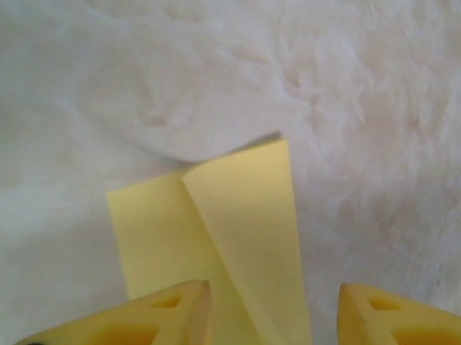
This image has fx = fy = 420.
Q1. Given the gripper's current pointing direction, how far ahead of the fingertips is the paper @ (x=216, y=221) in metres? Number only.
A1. 0.088

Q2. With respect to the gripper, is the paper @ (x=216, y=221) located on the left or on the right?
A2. left

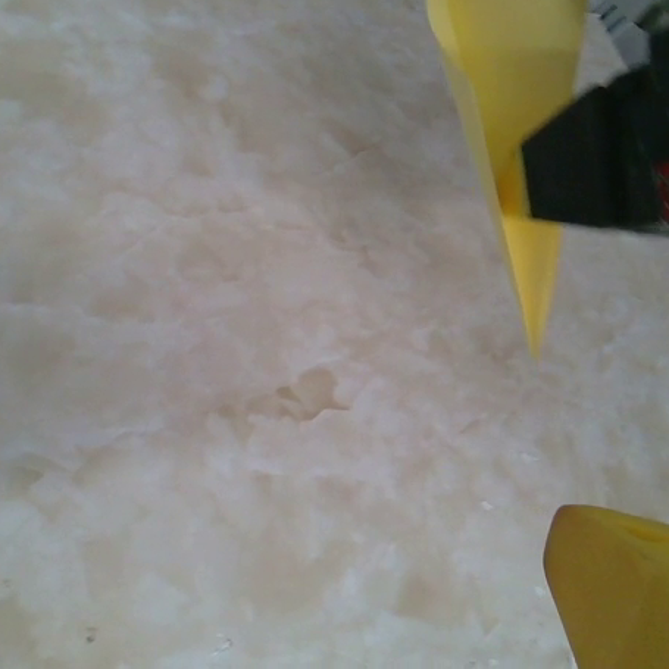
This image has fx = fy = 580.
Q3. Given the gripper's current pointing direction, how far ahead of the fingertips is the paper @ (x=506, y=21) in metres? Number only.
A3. 0.237

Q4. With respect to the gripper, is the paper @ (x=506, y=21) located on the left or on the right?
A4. right

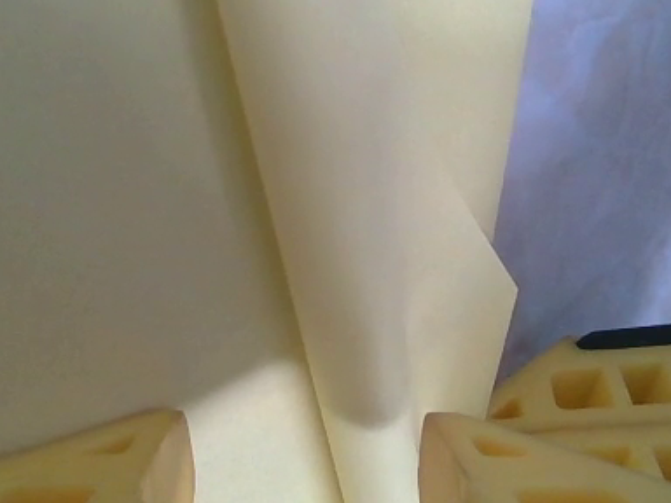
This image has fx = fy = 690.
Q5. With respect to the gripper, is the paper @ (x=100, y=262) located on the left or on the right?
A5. left

